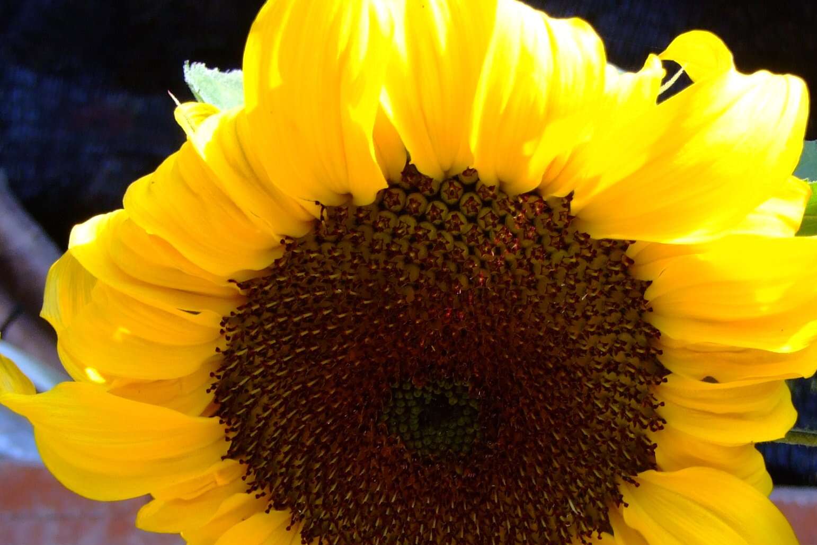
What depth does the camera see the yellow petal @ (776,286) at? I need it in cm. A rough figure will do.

Roughly 31 centimetres.

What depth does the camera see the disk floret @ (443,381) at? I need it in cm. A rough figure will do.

Roughly 36 centimetres.

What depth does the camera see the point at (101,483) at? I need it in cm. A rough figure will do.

Roughly 35 centimetres.

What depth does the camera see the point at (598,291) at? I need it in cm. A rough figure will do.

Roughly 34 centimetres.

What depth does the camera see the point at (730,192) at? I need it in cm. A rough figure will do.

Roughly 30 centimetres.

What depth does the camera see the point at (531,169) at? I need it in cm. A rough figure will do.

Roughly 32 centimetres.

